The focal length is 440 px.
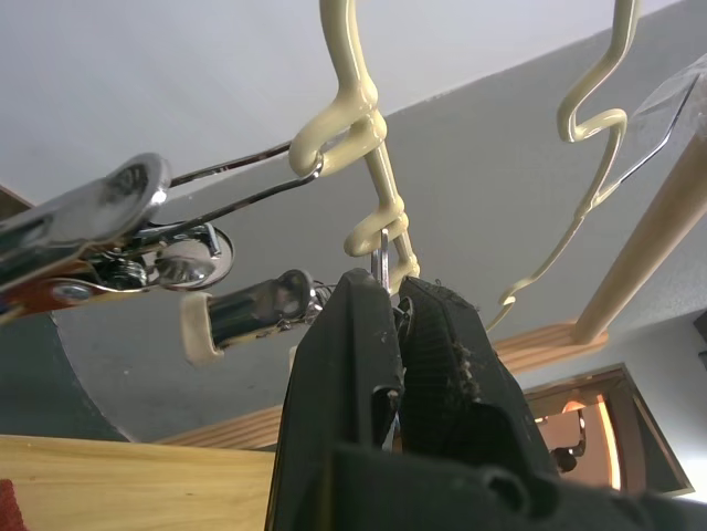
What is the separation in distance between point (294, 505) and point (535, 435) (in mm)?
35

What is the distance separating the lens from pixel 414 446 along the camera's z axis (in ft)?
0.220

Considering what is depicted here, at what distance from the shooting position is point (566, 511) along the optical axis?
46mm

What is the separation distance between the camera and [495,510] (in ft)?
0.147

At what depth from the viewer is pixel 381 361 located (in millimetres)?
64

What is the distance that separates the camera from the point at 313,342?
7.3 cm

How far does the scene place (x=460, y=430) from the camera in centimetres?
6.2

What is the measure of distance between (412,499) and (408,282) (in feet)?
0.174

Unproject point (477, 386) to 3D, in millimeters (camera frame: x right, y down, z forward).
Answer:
(19, 18, 65)

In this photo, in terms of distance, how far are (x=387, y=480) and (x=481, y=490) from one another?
10mm

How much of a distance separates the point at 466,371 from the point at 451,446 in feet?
0.038

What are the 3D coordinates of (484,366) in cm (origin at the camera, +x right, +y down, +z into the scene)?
(2.1, 1.6, 6.9)

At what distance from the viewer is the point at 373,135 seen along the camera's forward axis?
91mm

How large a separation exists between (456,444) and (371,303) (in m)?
0.025

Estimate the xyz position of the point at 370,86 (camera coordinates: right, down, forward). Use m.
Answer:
(0.004, -0.035, 0.086)

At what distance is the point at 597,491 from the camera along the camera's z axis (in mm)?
49

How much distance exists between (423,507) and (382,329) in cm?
2.9

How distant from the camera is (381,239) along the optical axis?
4.80 inches
